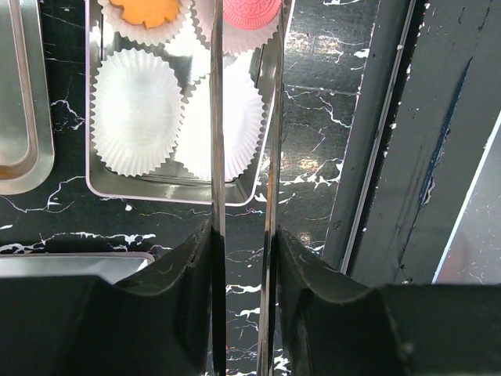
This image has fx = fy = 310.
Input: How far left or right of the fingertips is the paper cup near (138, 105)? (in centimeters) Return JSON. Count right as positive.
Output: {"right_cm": -7.5}
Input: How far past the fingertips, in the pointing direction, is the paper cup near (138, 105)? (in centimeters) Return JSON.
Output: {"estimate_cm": 9.3}
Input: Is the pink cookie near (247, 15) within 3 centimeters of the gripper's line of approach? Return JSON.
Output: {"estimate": false}
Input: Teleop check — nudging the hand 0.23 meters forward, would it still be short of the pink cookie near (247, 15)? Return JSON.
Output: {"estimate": false}
